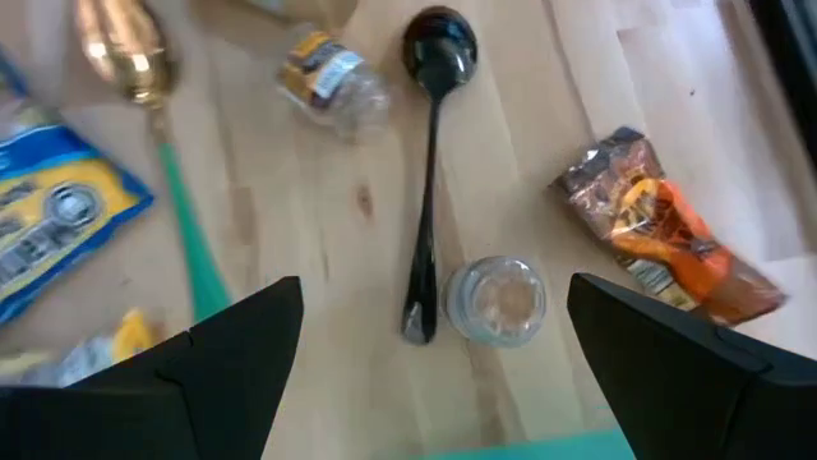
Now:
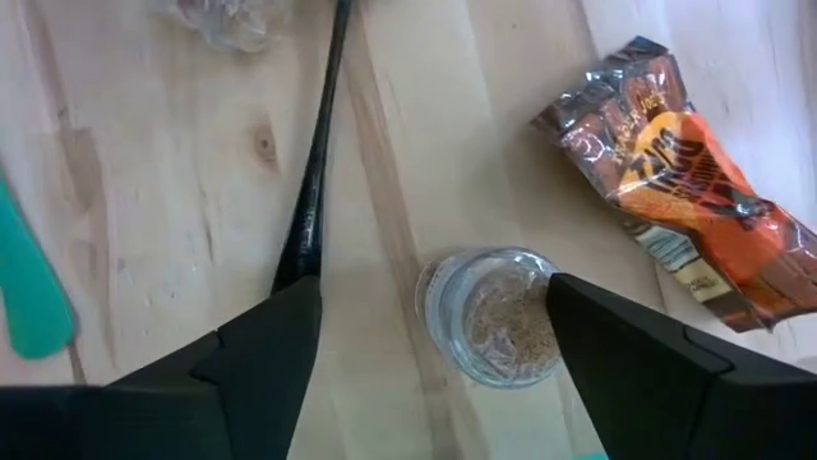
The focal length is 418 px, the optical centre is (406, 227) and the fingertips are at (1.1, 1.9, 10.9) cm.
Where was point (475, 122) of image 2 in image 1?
[508, 185]
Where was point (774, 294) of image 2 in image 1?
[726, 307]
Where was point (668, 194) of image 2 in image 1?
[646, 236]
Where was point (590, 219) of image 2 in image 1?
[592, 254]
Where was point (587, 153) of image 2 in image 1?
[588, 208]
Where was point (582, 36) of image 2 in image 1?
[583, 126]
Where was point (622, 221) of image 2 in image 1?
[615, 256]
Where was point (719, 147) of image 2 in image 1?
[685, 204]
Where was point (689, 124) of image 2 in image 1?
[663, 188]
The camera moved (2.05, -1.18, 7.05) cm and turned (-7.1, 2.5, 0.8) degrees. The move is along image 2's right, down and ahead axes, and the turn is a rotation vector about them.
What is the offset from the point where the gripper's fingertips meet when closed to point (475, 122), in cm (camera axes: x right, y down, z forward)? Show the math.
In image 1: (508, 185)
Lens distortion: small
With the camera's turn undone = (508, 185) rotated by (7.1, -2.5, -0.8) degrees = (490, 131)
Disparity in x = 490 − 475 = 15 px
Pixels from centre = 490 − 406 = 84 px
Depth = (focal length × move right − pixels from centre × move ahead) / disparity = (418 × 2.05 − 84 × 7.05) / 15 = (856.9 − 592.2) / 15 = 264.7 / 15 = 17.6 cm
Right of the camera = (x − centre x) × depth / focal length = (475 − 406) × 17.6 / 418 = 2.9 cm
Down from the camera = (y − centre y) × depth / focal length = (122 − 227) × 17.6 / 418 = -4.4 cm
From the fingertips = (right, down, depth) − fingertips = (2.9, -4.4, 17.6) − (1.1, 1.9, 10.9) = (1.8, -6.3, 6.7) cm
Is that point where the fingertips would close? no
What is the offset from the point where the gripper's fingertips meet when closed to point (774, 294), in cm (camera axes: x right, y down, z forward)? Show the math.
In image 1: (726, 307)
Lens distortion: small
With the camera's turn undone = (726, 307) rotated by (7.1, -2.5, -0.8) degrees = (694, 249)
Disparity in x = 694 − 774 = -80 px
Pixels from centre = 694 − 406 = 288 px
Depth = (focal length × move right − pixels from centre × move ahead) / disparity = (418 × 2.05 − 288 × 7.05) / (-80) = (856.9 − 2030.4) / (-80) = -1173.5 / (-80) = 14.7 cm
Right of the camera ≈ 13.2 cm
Down from the camera ≈ 2.4 cm
From the fingertips = (right, down, depth) − fingertips = (13.2, 2.4, 14.7) − (1.1, 1.9, 10.9) = (12.1, 0.5, 3.8) cm
Is that point where the fingertips would close? no
